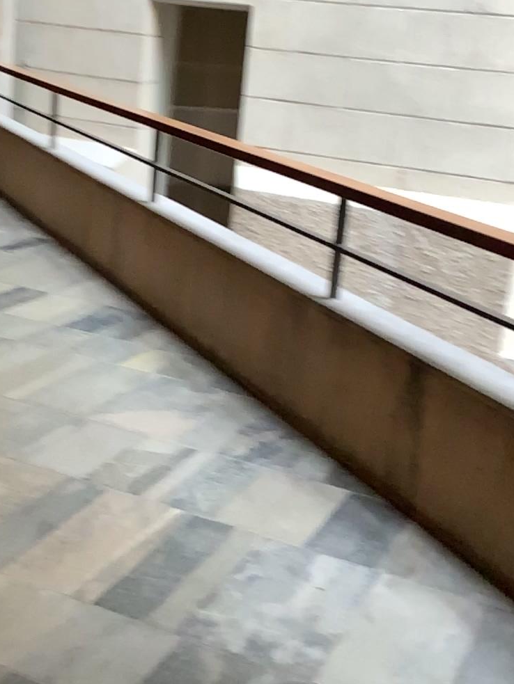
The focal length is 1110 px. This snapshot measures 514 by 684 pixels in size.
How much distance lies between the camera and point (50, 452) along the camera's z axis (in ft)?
12.2

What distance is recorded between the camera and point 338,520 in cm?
348

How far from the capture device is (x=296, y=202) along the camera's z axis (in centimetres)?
466

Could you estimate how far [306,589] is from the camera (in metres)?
3.06

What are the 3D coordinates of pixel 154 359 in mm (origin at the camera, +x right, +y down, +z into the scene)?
(-436, 72, 4782)

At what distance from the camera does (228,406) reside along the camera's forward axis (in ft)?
14.2

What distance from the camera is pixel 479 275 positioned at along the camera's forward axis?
3360mm

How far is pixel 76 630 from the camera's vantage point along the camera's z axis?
2.74m

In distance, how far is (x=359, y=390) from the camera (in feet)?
12.6

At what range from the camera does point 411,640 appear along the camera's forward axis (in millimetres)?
2874

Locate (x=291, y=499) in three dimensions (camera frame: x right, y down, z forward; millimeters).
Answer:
(104, 492, 3584)
